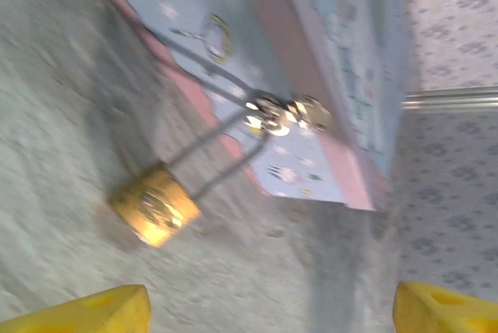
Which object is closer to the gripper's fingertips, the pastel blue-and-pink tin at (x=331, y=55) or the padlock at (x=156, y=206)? The padlock.
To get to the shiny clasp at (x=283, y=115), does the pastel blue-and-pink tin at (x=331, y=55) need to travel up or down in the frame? Down.
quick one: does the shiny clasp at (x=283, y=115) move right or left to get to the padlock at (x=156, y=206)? Left.
